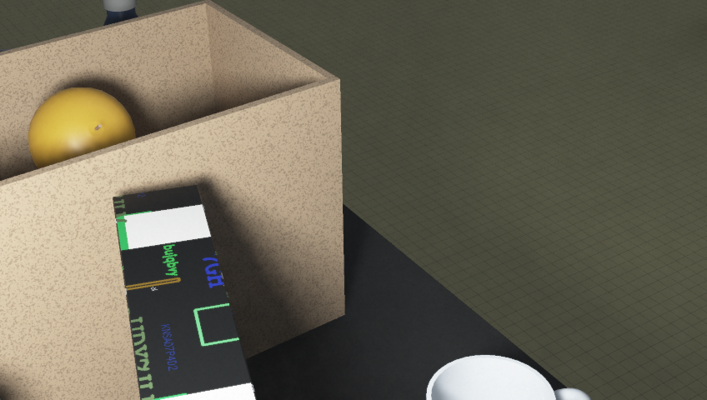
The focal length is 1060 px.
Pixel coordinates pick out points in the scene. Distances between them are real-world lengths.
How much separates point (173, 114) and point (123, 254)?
33.4cm

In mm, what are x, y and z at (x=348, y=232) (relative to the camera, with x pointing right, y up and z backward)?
(-5, -30, -1003)

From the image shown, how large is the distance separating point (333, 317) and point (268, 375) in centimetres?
8.6

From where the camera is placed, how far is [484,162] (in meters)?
2.497

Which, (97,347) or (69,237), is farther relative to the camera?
(97,347)

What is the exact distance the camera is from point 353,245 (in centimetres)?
98.4

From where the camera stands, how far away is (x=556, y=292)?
2.061 m

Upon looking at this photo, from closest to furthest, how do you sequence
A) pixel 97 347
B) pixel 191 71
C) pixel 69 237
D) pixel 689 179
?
pixel 69 237, pixel 97 347, pixel 191 71, pixel 689 179

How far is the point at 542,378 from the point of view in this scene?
2.295 feet

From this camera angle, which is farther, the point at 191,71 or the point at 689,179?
the point at 689,179

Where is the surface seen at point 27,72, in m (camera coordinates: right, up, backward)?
(-0.259, 0.102, -0.842)

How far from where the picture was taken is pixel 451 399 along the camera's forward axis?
2.391ft

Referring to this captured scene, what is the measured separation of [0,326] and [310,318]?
26.4 cm

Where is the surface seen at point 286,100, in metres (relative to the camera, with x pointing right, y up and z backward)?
(-0.048, 0.072, -0.758)

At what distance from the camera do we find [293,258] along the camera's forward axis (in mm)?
832

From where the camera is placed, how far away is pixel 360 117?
106.10 inches

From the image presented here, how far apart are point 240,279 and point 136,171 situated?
14.0cm

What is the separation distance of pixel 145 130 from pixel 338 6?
8.128 ft

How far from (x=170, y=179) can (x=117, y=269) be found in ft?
0.241

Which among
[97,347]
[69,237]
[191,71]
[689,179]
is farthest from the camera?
[689,179]

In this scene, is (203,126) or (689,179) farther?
(689,179)

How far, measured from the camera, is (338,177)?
822 millimetres

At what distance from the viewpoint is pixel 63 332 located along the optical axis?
0.732 meters
